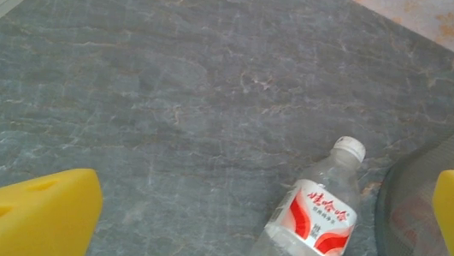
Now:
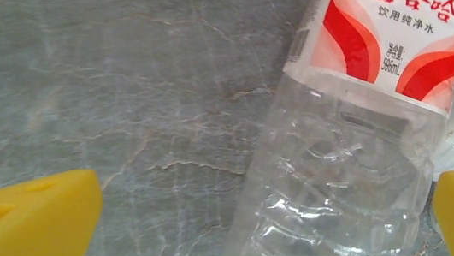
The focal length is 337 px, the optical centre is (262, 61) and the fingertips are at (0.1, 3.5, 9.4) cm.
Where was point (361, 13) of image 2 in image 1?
[306, 207]
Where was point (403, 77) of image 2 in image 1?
[318, 241]
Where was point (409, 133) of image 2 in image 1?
out of view
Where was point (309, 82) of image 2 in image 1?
[277, 234]
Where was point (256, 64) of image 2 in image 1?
[250, 220]
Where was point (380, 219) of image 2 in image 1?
out of view
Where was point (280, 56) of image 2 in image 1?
[264, 220]
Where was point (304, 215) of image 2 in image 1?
out of view
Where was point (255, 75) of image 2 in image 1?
[248, 226]
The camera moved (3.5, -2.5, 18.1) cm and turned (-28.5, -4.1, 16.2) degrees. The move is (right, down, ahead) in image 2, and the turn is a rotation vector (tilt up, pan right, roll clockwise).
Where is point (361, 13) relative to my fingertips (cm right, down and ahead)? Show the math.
Same point in image 1: (306, 207)
Lens distortion: small
With the camera's turn undone = (306, 207) rotated by (28.5, 4.1, -16.2) degrees = (341, 14)
Parallax in x = 341 - 361 = -20 px
Pixels from centre = 341 - 262 = 79 px
Depth = (focal length * move right - pixels from centre * move ahead) / parallax = (337 * 3.5 - 79 * 18.1) / (-20) = (1179.5 - 1429.9) / (-20) = -250.4 / (-20) = 12.5 cm
Right of the camera = (x - centre x) * depth / focal length = (361 - 262) * 12.5 / 337 = 3.7 cm
Down from the camera = (y - centre y) * depth / focal length = (13 - 61) * 12.5 / 337 = -1.8 cm
Offset = (right, down, depth) - fingertips = (3.7, -1.8, 12.5) - (0.1, 3.5, 9.4) = (3.6, -5.3, 3.1) cm
Between the fingers? no
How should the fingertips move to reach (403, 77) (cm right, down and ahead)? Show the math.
Same point in image 1: (318, 241)
Lens distortion: small
With the camera's turn undone = (318, 241) rotated by (28.5, 4.1, -16.2) degrees = (357, 39)
Parallax in x = 357 - 403 = -46 px
Pixels from centre = 357 - 262 = 95 px
Depth = (focal length * move right - pixels from centre * move ahead) / parallax = (337 * 3.5 - 95 * 18.1) / (-46) = (1179.5 - 1719.5) / (-46) = -540 / (-46) = 11.7 cm
Right of the camera = (x - centre x) * depth / focal length = (403 - 262) * 11.7 / 337 = 4.9 cm
Down from the camera = (y - centre y) * depth / focal length = (77 - 61) * 11.7 / 337 = 0.6 cm
Offset = (right, down, depth) - fingertips = (4.9, 0.6, 11.7) - (0.1, 3.5, 9.4) = (4.8, -2.9, 2.3) cm
Between the fingers? no
